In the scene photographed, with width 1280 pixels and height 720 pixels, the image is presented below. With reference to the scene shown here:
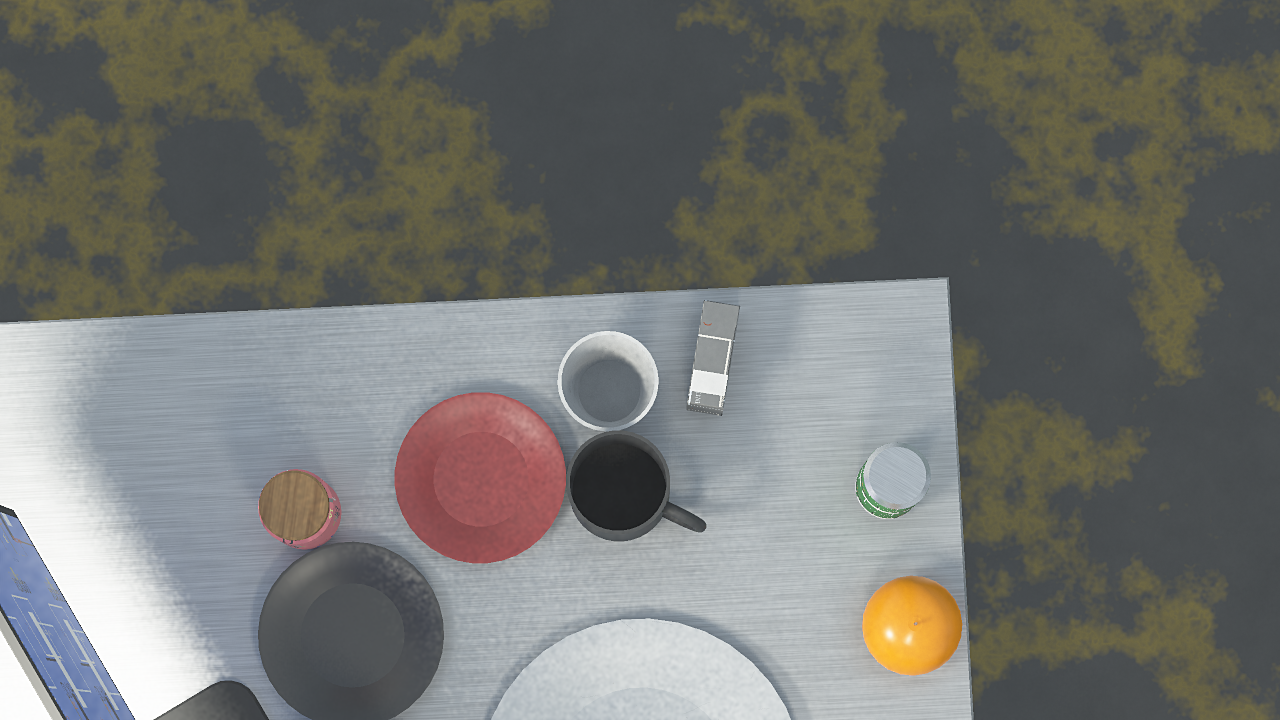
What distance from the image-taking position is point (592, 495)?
3133 mm

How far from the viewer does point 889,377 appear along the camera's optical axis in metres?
3.146

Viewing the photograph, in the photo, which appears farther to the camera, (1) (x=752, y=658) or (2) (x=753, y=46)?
(2) (x=753, y=46)

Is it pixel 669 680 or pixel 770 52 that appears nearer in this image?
pixel 669 680

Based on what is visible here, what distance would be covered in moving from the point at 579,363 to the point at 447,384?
0.118m

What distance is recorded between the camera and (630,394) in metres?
3.142

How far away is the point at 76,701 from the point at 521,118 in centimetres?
119.1

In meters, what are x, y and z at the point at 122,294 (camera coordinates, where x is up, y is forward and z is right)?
(0.065, 3.773, -0.511)

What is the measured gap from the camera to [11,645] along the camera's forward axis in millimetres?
2642

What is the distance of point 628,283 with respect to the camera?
377.1 centimetres

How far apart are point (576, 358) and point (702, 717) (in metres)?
0.311

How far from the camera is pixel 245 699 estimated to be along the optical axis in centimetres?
311.2

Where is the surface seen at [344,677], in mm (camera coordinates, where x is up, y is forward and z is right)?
(-259, 3119, -241)

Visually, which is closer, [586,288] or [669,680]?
[669,680]

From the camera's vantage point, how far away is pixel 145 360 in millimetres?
3150

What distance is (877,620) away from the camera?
3.063m

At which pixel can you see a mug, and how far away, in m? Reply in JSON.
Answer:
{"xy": [623, 487], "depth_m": 3.134}

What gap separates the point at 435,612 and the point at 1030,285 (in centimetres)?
90.5

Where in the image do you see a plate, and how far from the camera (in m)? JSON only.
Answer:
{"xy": [351, 633], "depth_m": 3.123}
